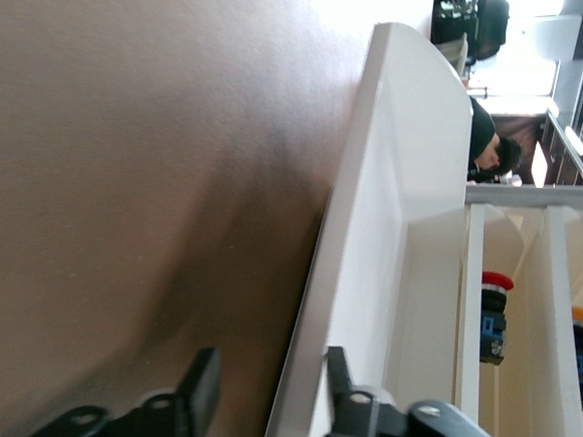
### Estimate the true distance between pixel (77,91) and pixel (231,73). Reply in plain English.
10.5 centimeters or so.

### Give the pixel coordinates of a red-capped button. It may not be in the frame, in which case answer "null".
(496,307)

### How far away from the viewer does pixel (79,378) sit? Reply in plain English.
About 14.9 centimeters.

